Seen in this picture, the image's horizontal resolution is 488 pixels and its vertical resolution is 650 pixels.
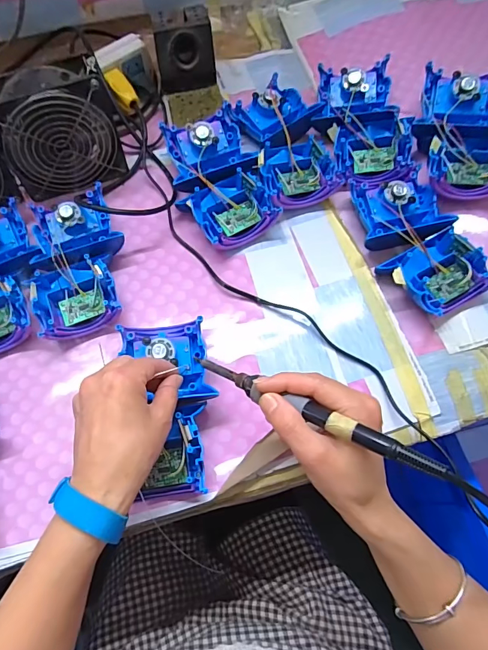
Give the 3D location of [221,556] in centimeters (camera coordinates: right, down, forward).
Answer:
(-3.1, 30.9, 51.2)

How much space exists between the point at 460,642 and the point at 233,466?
0.21m

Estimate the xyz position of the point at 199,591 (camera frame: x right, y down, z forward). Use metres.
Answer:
(-0.060, 0.359, 0.511)

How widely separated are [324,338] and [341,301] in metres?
0.05

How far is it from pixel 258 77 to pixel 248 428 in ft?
1.54

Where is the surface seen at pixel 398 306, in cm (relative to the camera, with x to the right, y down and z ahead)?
(16.0, -1.7, 43.9)

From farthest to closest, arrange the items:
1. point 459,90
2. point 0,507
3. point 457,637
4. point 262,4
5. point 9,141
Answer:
point 262,4
point 459,90
point 9,141
point 0,507
point 457,637

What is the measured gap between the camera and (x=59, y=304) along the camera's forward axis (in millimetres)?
406

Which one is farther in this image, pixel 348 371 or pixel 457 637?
pixel 348 371

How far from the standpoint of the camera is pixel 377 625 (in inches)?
17.45

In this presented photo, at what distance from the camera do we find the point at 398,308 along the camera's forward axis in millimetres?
438

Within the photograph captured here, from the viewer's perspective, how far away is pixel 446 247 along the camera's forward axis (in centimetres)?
44.4

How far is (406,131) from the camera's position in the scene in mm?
483

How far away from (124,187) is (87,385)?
302 mm

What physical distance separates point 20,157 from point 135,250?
5.83 inches

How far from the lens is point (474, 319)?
0.43 metres

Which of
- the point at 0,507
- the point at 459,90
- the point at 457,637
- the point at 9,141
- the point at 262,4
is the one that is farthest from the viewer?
the point at 262,4

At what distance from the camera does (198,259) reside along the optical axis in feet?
1.50

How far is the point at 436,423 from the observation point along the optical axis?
393mm

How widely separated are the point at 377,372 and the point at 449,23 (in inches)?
20.06

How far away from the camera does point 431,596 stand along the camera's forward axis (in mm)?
283

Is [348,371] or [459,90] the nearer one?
[348,371]

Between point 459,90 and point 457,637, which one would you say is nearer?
point 457,637
